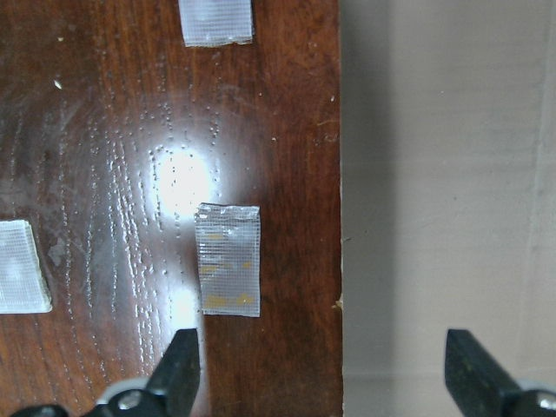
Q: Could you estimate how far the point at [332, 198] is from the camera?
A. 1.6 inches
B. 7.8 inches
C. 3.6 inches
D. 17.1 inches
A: B.
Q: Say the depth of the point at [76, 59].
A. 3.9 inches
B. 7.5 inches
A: B.
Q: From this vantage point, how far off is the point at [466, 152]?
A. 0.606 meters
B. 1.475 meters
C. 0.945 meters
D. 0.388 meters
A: D.
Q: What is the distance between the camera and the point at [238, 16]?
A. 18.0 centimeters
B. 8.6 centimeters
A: A.
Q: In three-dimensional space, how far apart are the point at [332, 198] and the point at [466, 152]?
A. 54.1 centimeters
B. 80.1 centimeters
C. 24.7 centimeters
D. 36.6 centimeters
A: C.
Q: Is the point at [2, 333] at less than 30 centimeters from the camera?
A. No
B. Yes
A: B.
